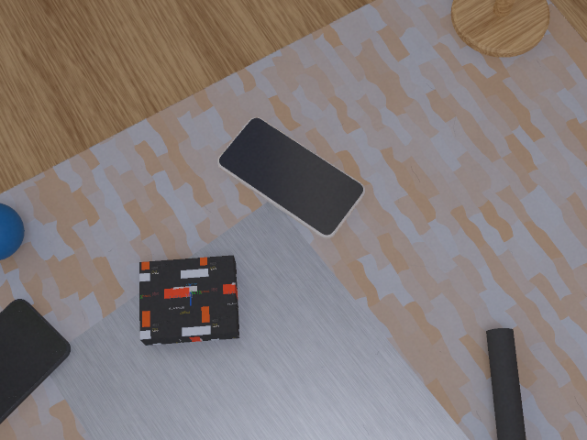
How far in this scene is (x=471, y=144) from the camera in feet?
2.62

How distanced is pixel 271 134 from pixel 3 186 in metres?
0.91

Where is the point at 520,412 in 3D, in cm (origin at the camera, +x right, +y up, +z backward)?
(20.0, -17.0, -68.2)

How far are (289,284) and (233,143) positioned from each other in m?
0.16

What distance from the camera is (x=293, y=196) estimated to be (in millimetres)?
772

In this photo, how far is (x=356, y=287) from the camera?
0.75 metres

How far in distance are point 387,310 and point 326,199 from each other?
0.12 m

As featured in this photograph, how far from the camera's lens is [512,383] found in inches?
27.11

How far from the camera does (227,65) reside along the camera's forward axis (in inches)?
63.52

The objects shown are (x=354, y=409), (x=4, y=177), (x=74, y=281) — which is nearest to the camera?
(x=354, y=409)

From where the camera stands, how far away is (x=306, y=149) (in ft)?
2.59

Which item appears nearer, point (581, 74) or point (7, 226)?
point (7, 226)

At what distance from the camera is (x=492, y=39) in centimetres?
82.5

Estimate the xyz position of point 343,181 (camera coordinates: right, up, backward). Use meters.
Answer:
(0.050, 0.039, -0.777)

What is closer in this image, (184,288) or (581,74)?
(184,288)

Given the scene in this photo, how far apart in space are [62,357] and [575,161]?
54.1 cm

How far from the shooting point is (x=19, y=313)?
28.91 inches
